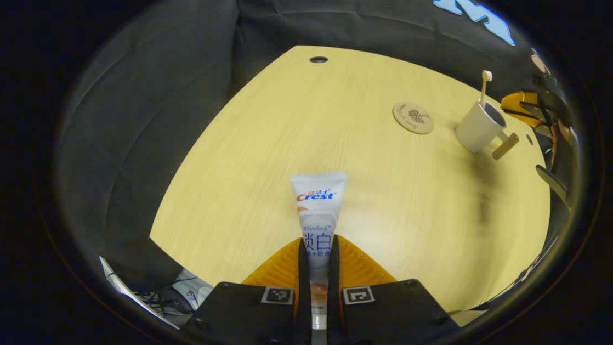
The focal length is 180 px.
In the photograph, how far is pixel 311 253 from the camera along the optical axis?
11.1cm

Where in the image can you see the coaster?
[412, 117]

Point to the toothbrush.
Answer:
[486,78]

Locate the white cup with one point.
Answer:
(475, 129)

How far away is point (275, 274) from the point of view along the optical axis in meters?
0.085

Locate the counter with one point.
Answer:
[270,147]

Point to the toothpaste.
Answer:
(318,202)

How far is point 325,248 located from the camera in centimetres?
11.2

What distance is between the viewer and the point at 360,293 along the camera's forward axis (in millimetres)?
59

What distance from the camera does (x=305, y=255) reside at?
109 millimetres

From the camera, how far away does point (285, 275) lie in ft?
0.279

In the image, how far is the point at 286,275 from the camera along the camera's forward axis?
8.5 cm
